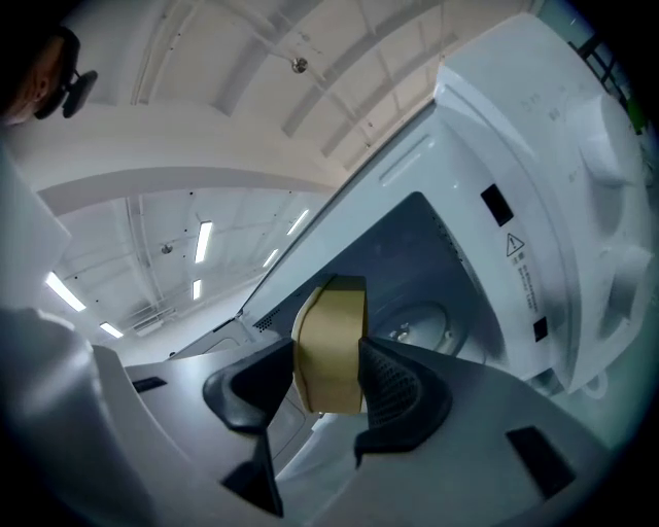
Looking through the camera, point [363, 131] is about 4.0 m away.
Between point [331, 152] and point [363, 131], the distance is 1.3 m.
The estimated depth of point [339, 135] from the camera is 3.7 m.
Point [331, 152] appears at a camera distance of 4.1 m.
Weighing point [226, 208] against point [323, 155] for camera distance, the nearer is point [226, 208].
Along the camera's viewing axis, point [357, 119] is 3.4 m out.
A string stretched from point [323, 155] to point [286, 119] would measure 1.7 m.
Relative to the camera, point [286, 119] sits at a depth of 2.5 m.
